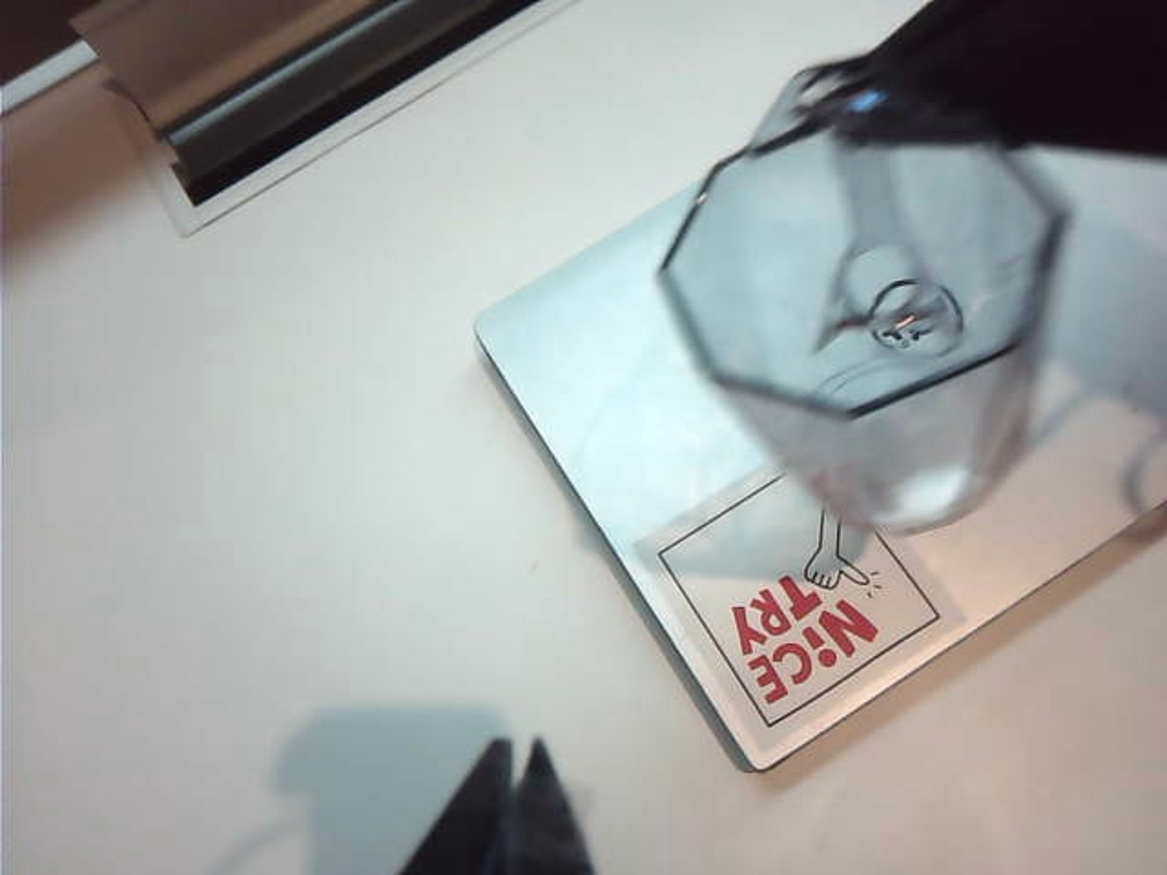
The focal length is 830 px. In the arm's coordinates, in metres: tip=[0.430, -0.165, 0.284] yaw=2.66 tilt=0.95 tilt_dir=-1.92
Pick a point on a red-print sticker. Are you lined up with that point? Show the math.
Red-print sticker: pixel (805, 597)
Going straight down, the gripper lands at: (684, 810)
Gap right in the picture ~ 0.050 m
Gap up in the picture ~ 0.076 m
Picture right, in the arm's axes = (cos(yaw), sin(yaw)) = (cos(2.66), sin(2.66)) = (-0.886, 0.463)
Picture up, in the arm's axes = (-sin(yaw), cos(yaw)) = (-0.463, -0.886)
Move = gap right * picture right + gap up * picture up = 0.050 * (-0.886, 0.463) + 0.076 * (-0.463, -0.886) = (-0.079, -0.044) m
Target = tip + move = (0.430, -0.165) + (-0.079, -0.044) = (0.351, -0.209) m
Length of the move = sqrt((-0.079)**2 + (-0.044)**2) = 0.090 m
Lined up (within 0.02 m)? 0.090 >= 0.02, so no
